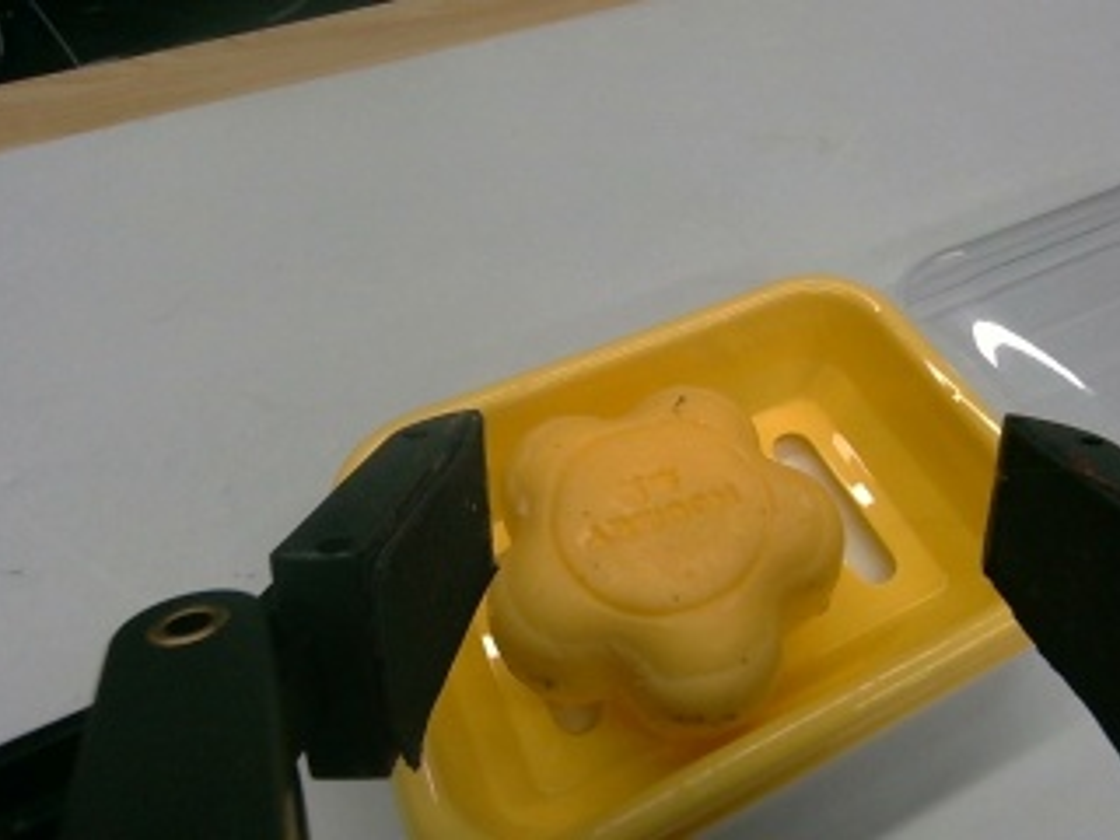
width across the orange flower-shaped soap	5.7 cm
farther target (the orange flower-shaped soap, the yellow tray)	the yellow tray
